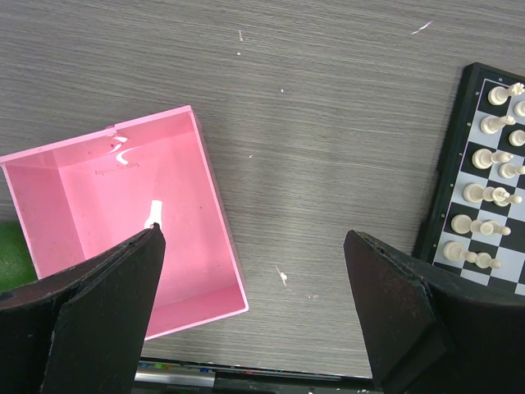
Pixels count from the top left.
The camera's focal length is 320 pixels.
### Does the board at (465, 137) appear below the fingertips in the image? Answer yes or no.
No

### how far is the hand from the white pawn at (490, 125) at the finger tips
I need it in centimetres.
28.9

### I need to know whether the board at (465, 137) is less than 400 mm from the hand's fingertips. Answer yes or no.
Yes

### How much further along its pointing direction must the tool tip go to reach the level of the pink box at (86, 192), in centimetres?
12.3

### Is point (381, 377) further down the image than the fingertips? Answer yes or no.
Yes

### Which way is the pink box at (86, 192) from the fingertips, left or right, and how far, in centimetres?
16.7 to the left

